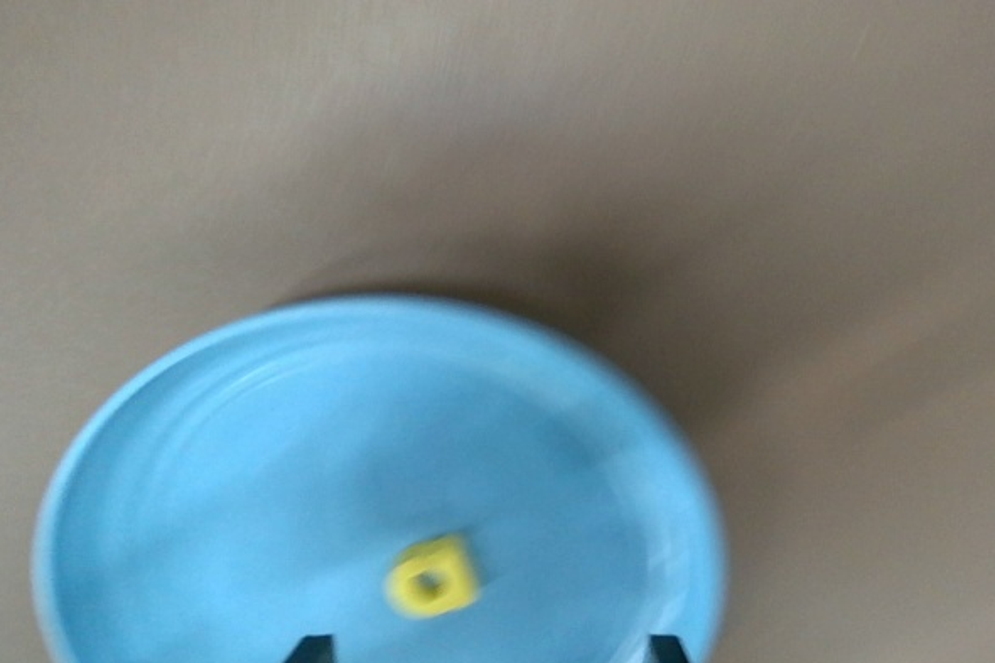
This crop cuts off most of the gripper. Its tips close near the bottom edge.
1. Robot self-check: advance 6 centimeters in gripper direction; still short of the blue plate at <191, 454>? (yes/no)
No.
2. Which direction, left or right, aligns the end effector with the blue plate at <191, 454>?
Left.
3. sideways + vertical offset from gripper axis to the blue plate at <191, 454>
8.8 centimeters to the left; 4.8 centimeters up.
